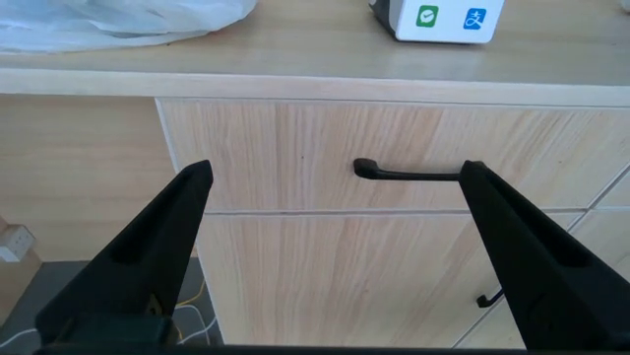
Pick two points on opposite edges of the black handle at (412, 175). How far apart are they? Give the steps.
True span: about 8.7 cm
Edge pixels: (353, 166), (445, 181)
Span in the image = sqrt((445 - 353)^2 + (181 - 166)^2) = 93 px
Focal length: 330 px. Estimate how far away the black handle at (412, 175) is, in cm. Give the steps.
Depth = focal length * true span / span in the image = 330 * 8.7 / 93 = 30.9 cm
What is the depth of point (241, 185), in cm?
30.1
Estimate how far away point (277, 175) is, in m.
0.29
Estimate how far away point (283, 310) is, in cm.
48.0
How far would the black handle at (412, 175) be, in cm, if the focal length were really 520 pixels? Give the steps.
Depth = focal length * true span / span in the image = 520 * 8.7 / 93 = 48.6 cm
